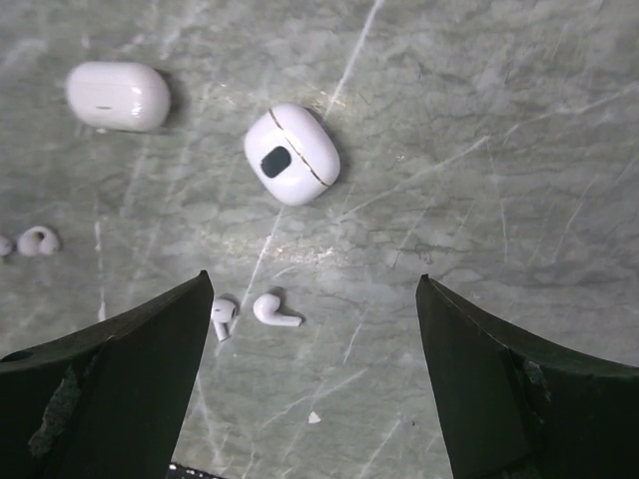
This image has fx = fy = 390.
The direct distance between the white charging case seen at (292, 154) and the small white stemmed earbud seen at (267, 304) works out to 4 inches.
Measured from the camera, the closer of the small white stemmed earbud seen at (267, 304) and the white charging case seen at (292, 154) is the white charging case.
